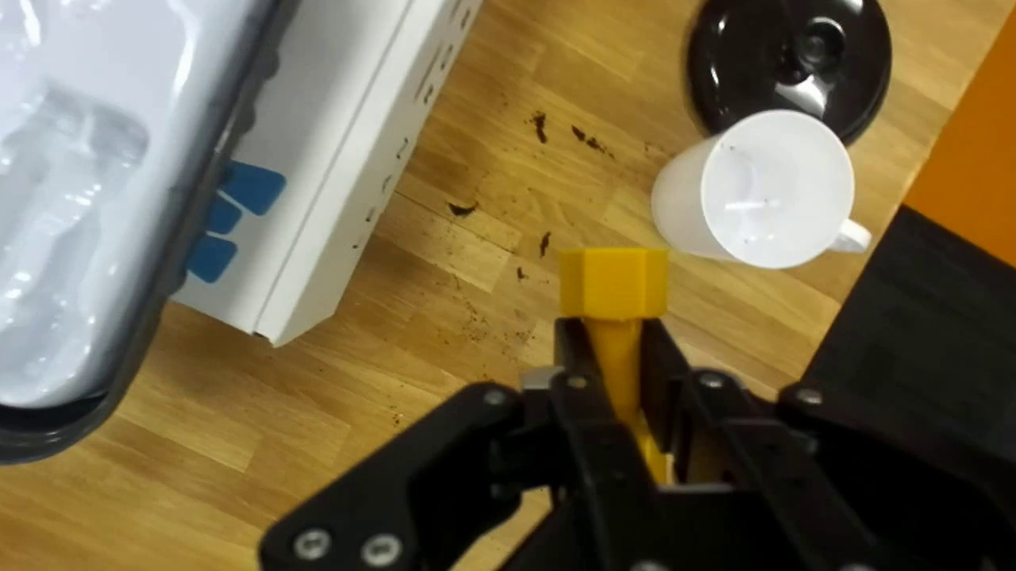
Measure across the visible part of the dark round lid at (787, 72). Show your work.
Real size ≈ 11.7 cm
Opposite edges: (685, 72), (890, 72)
Apparent size = 890 - 685 = 205 px
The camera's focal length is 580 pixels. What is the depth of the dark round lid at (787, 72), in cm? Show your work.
Depth = focal length * real size / apparent size = 580 * 11.7 / 205 = 33.1 cm
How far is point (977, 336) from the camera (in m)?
1.20
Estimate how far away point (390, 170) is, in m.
0.29
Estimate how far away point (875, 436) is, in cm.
10.7
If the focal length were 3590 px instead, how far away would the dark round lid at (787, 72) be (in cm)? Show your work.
Depth = focal length * real size / apparent size = 3590 * 11.7 / 205 = 204.9 cm
